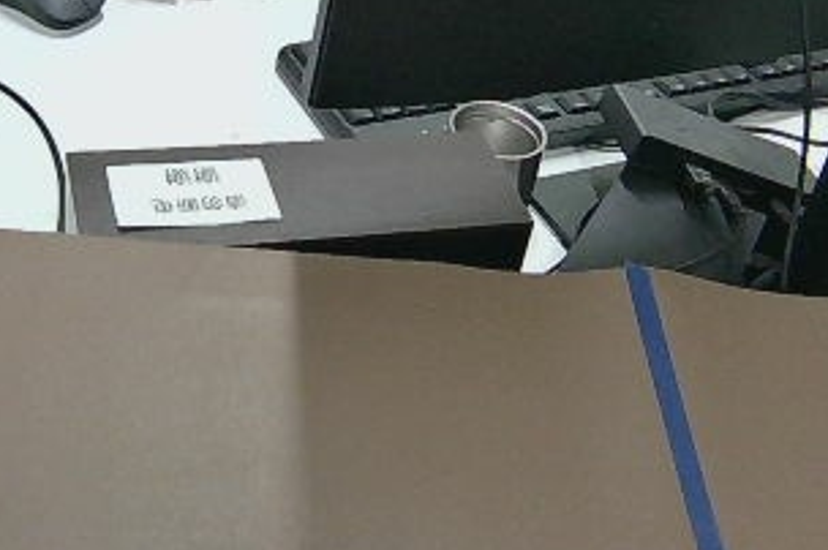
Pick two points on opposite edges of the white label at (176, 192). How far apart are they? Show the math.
Real size ≈ 7.8 cm
Opposite edges: (113, 195), (271, 190)
Size in pixels = √((271 − 113)² + (195 − 190)²) = 158 px
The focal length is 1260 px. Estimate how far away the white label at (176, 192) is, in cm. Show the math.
Distance = focal length × real size / size in pixels = 1260 × 7.8 / 158 = 62.2 cm
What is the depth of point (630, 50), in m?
0.621
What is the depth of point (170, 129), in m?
0.776
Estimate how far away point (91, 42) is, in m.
0.846
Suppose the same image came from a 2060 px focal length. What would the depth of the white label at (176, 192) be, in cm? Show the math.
Distance = focal length × real size / size in pixels = 2060 × 7.8 / 158 = 101.7 cm
